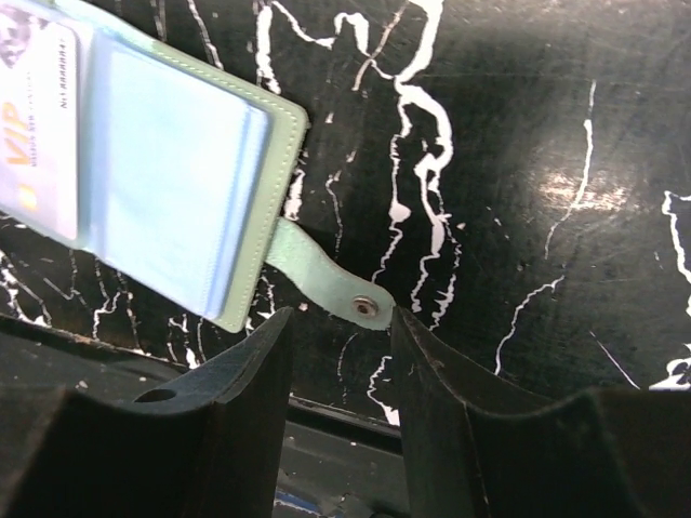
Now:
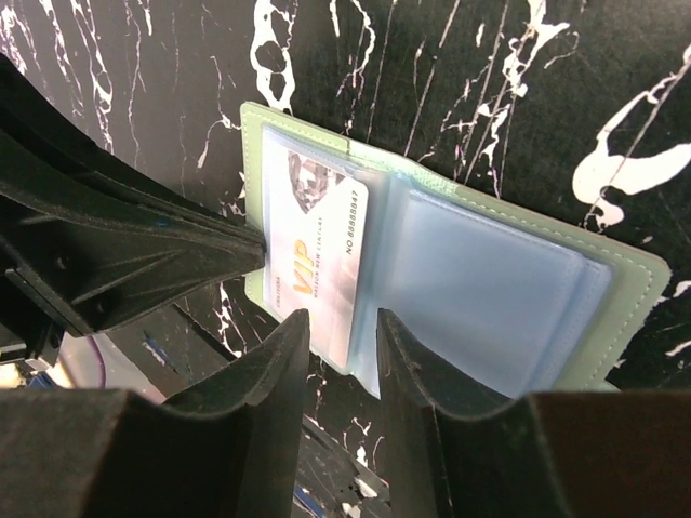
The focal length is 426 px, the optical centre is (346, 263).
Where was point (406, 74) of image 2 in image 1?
out of view
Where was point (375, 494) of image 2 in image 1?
hidden
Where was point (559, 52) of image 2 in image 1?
out of view
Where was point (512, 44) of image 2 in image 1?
out of view
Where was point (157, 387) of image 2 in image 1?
out of view
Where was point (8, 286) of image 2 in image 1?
out of view
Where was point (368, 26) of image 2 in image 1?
out of view
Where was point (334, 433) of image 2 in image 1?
[160, 351]
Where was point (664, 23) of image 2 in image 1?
out of view
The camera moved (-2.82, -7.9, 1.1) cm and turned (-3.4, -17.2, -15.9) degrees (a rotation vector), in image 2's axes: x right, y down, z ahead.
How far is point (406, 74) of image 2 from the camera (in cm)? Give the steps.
Match in image 1: out of view, so can't triangulate
Estimated depth: about 13.1 cm
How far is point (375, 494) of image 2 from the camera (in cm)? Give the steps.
Match in image 1: hidden, so can't triangulate
Estimated depth: about 23.3 cm
